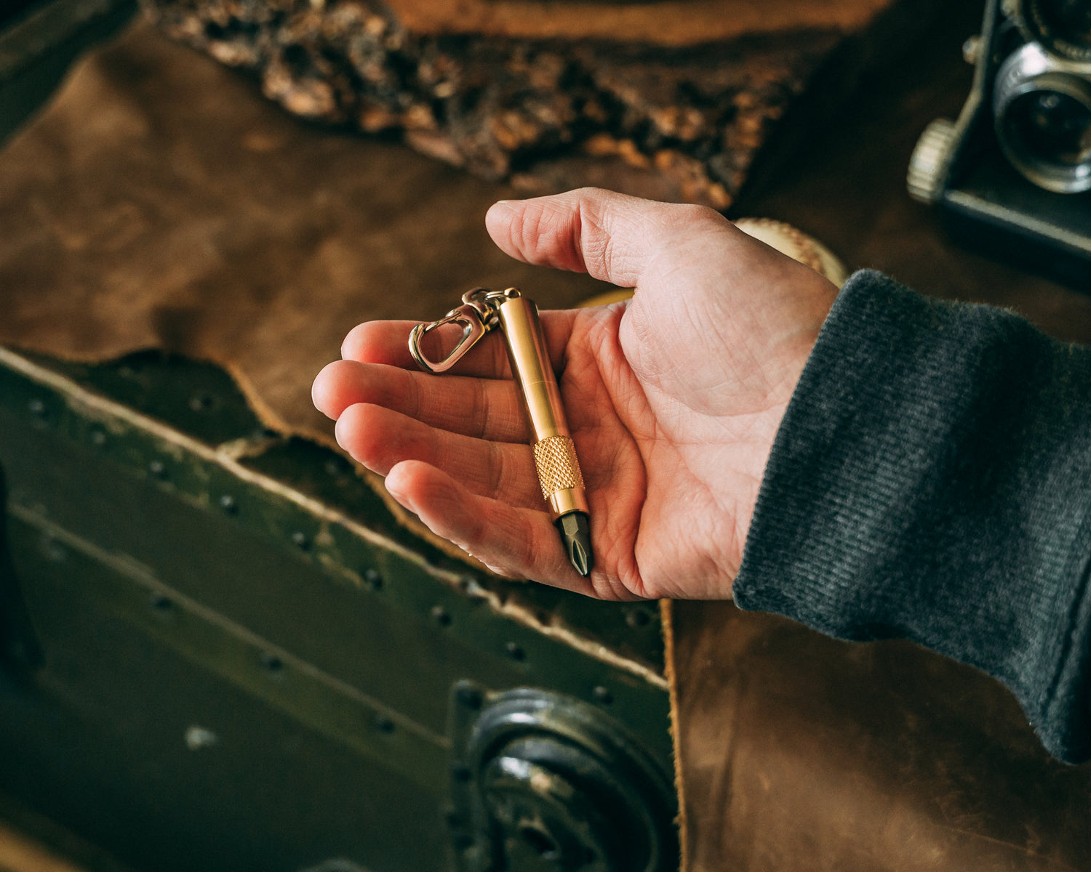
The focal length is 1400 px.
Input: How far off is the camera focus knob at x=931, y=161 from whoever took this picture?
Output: 0.456 meters
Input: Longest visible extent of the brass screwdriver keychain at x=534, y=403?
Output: 0.080 meters
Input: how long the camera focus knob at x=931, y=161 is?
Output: 0.028 meters
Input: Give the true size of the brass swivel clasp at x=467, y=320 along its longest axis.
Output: 0.034 meters
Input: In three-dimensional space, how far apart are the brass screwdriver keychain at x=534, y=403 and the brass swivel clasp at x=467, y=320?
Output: 0.034 meters
